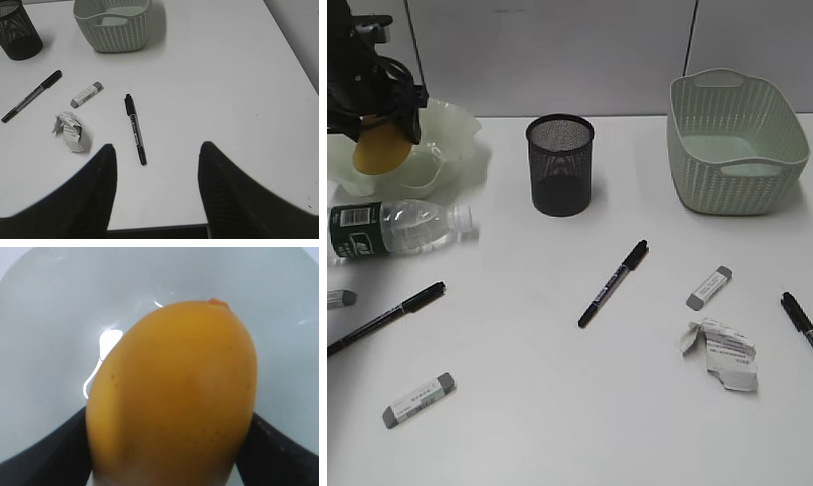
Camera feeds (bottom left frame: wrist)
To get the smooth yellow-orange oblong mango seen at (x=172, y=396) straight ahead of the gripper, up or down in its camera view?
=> I'd say up.
